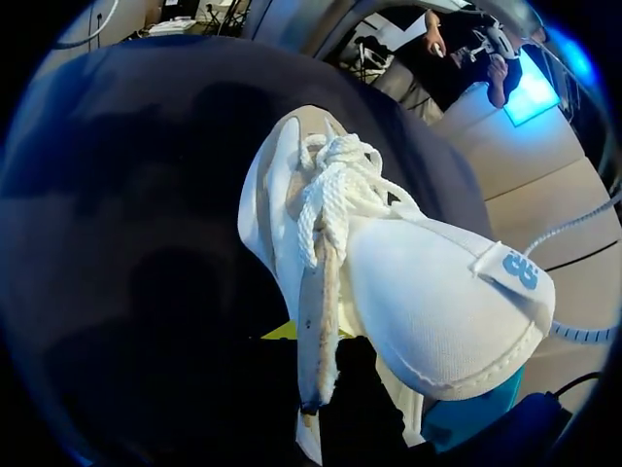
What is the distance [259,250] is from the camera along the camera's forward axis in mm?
143

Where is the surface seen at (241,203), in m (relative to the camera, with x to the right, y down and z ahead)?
(-0.051, -0.026, 0.149)

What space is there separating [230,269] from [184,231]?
4.7 centimetres

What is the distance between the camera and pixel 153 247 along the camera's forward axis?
121 mm

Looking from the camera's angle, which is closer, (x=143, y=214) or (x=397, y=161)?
(x=143, y=214)

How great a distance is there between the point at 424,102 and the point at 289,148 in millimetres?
1048

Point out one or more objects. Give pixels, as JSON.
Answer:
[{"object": "tongue", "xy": [447, 303]}, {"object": "shoe", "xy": [389, 273]}, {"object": "laces", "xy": [330, 186]}]

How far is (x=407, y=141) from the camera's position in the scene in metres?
0.334

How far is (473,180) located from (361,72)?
1.890m

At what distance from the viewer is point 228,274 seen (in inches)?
5.65

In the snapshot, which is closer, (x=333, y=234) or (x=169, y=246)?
(x=333, y=234)

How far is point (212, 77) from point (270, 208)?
219 mm

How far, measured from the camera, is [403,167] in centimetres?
29.4

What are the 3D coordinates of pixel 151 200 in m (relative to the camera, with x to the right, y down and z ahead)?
(-0.126, -0.030, 0.126)

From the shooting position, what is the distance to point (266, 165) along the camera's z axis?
0.137 m

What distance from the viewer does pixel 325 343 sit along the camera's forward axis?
6.2 cm

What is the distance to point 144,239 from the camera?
0.118 m

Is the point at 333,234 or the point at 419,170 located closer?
the point at 333,234
